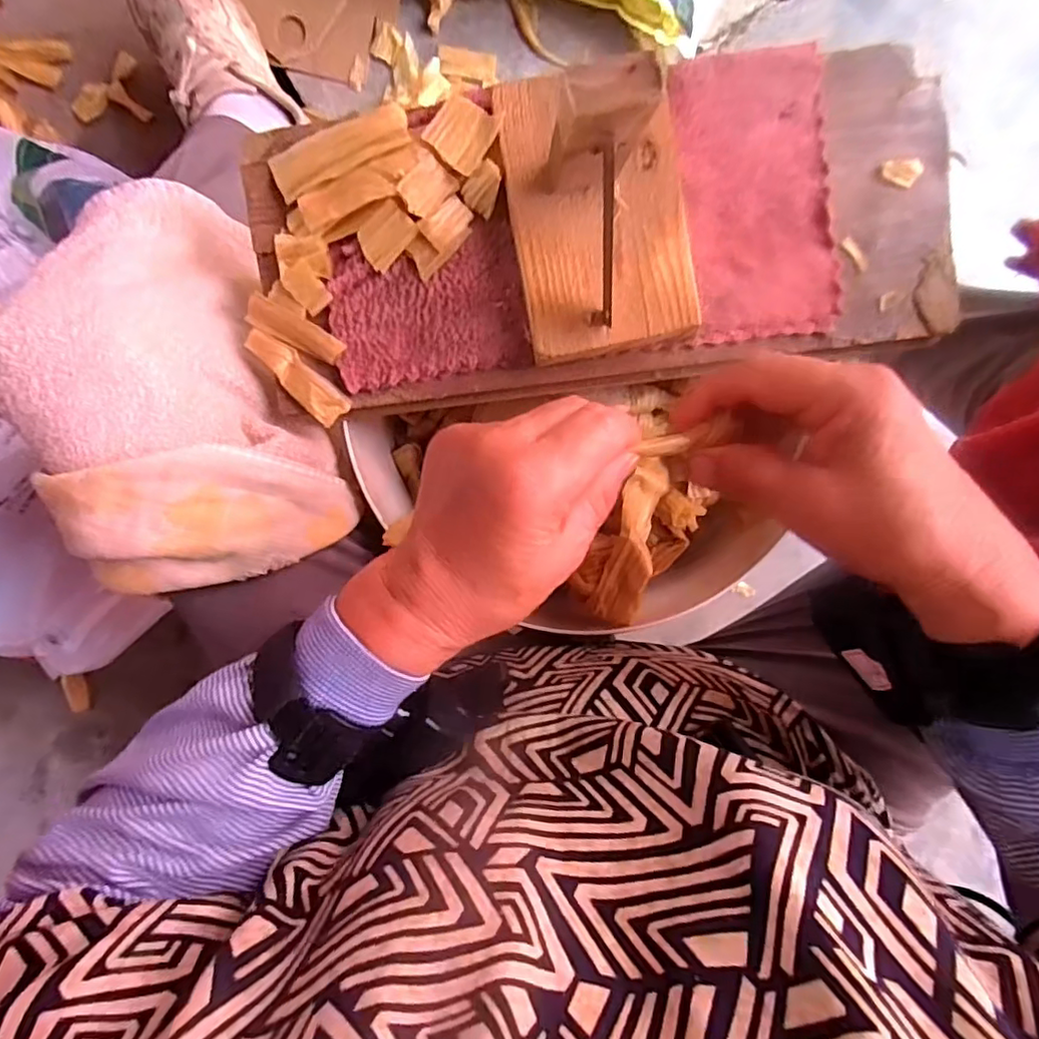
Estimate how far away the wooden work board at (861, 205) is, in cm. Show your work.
Edge pixels: (262, 285), (947, 187)
Physical span ≈ 37.7 cm
Span in the image = √((947 - 262)² + (285 - 187)²) = 692 px
Focal length ≈ 600 px
Distance from the camera = focal length × physical span / span in the image = 600 × 37.7 / 692 = 32.7 cm
